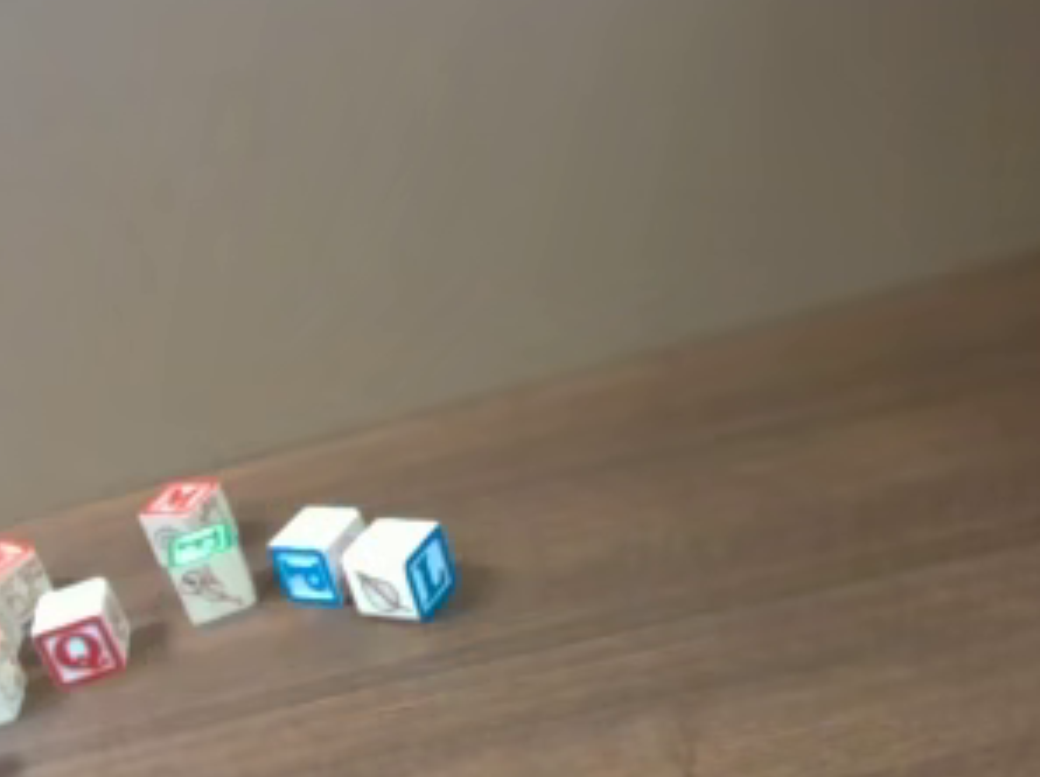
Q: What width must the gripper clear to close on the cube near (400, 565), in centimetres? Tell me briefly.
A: Something like 4.5 cm.
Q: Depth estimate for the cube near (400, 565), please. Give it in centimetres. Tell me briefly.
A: The cube near (400, 565) sits about 44.5 cm away.
